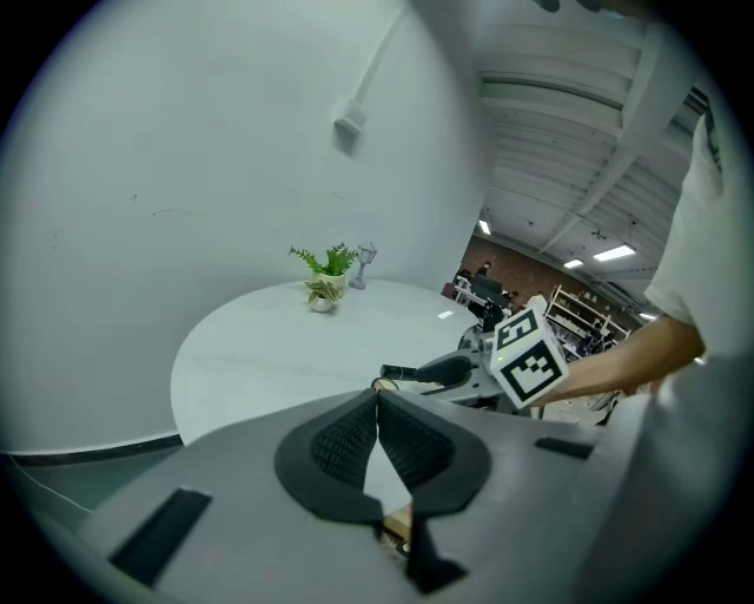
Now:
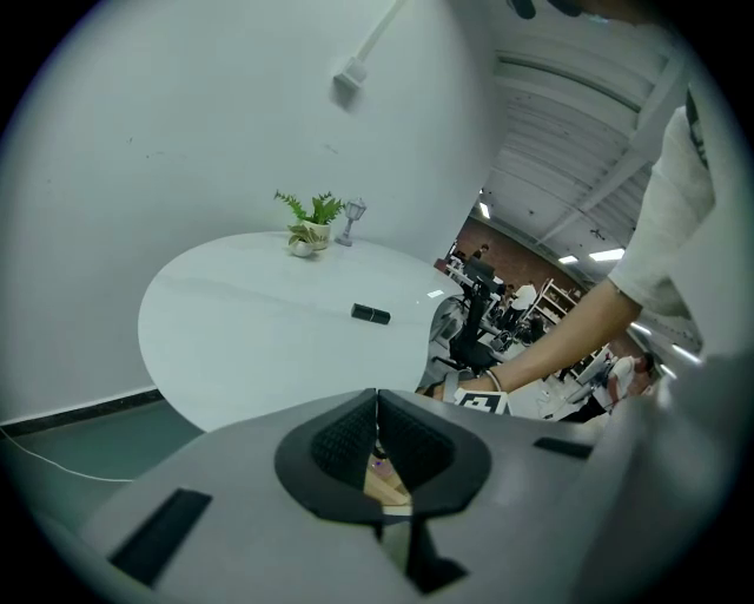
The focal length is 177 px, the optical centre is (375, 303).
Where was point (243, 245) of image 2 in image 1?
[262, 305]
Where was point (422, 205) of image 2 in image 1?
[426, 236]
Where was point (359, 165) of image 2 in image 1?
[366, 209]
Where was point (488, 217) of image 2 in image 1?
[488, 233]
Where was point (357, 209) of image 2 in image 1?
[368, 253]
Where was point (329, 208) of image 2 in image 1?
[343, 257]
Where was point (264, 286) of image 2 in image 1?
[292, 353]
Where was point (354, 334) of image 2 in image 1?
hidden
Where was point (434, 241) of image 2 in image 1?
[440, 268]
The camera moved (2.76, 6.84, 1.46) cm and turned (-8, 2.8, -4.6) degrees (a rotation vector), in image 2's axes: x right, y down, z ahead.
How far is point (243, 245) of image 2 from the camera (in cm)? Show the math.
Match in image 1: (262, 305)
Lens distortion: too large to triangulate
Depth by eye ≈ 37.1 cm
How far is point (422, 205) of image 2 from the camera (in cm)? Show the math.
Match in image 1: (426, 236)
Lens distortion: too large to triangulate
Depth by eye ≈ 111.4 cm
